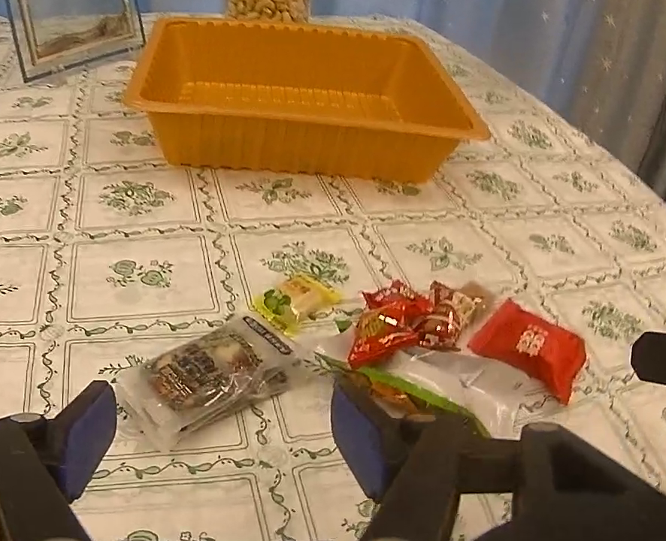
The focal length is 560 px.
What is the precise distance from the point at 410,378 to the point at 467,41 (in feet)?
3.283

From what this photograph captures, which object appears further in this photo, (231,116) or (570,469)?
(231,116)

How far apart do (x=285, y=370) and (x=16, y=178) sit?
10.70 inches

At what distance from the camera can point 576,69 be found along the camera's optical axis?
1225mm

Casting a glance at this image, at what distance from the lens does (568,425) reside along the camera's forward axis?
0.283 m

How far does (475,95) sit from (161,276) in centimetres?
46.8

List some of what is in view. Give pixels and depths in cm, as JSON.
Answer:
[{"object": "small yellow-green candy", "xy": [297, 300], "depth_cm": 31.0}, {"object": "red square packet", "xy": [530, 349], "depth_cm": 29.6}, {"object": "empty orange ribbed plastic tray", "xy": [304, 97], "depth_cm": 54.5}]

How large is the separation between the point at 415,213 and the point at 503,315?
4.94 inches

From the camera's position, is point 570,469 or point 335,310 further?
point 335,310

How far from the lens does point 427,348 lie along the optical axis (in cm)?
30.8

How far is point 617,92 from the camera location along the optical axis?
1275mm

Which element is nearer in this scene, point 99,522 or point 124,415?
point 99,522

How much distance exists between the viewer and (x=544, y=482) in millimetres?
79

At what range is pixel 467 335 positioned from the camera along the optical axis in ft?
1.067

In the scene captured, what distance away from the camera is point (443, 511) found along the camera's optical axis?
0.240ft

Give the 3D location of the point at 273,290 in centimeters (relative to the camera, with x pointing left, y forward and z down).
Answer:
(3.3, 31.2, 1.1)

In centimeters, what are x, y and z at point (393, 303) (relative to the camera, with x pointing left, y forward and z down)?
(-3.4, 30.8, 1.8)

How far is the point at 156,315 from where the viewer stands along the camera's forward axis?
29.6cm
